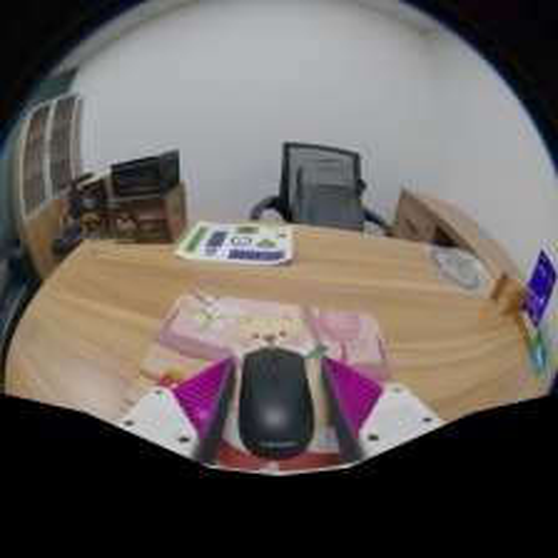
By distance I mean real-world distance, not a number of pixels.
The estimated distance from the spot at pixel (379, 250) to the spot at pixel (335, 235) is 4 inches.
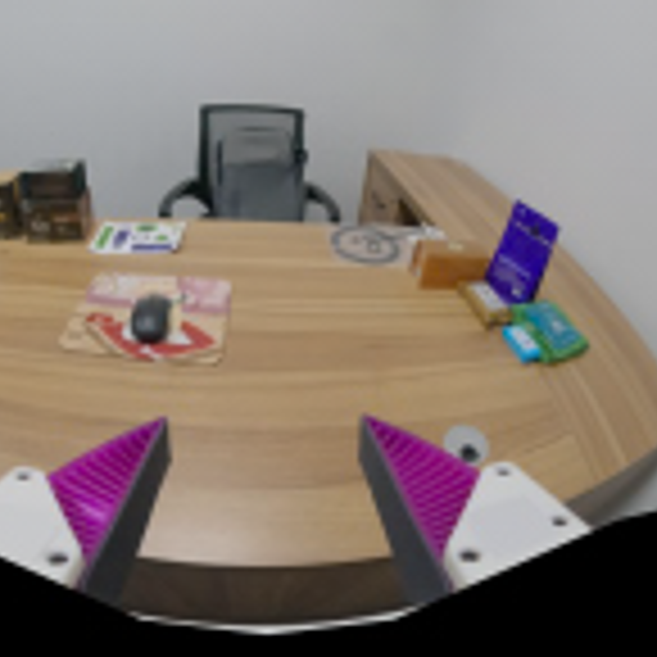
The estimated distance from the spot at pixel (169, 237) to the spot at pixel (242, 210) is 24 inches.
